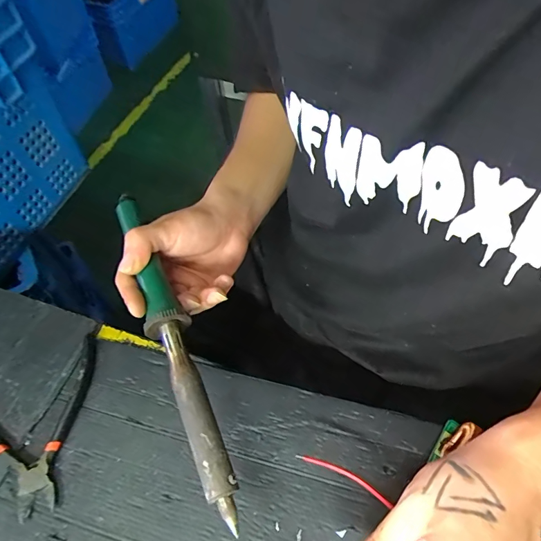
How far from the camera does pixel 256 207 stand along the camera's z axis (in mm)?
384

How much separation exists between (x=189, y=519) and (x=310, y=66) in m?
0.34

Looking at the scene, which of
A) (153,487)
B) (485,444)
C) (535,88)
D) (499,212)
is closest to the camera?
(535,88)

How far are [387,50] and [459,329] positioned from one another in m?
0.18

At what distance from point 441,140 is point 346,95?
0.219 ft

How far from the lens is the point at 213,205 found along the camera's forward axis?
13.61 inches

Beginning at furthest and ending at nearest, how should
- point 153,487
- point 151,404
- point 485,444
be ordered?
1. point 151,404
2. point 153,487
3. point 485,444

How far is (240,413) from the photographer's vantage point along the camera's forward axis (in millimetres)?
340

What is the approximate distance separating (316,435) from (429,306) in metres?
0.14

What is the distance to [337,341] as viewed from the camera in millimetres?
409

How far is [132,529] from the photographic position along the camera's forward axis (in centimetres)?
30.0

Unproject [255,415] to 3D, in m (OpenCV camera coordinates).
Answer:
(-0.012, 0.125, 0.338)

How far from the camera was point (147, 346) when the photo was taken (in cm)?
39.2

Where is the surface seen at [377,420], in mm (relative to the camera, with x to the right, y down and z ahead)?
(90, 127, 327)

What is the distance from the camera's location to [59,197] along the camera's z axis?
2.267 feet

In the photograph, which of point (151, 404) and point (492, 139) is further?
point (151, 404)

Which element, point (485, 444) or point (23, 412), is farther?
point (23, 412)

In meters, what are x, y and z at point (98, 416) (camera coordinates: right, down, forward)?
(-0.153, 0.131, 0.354)

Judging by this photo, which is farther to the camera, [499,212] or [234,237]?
[234,237]

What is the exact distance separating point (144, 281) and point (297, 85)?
18.2 cm

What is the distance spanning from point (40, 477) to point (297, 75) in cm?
36.7

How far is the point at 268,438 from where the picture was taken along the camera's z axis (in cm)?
32.8

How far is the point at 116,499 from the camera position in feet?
1.03
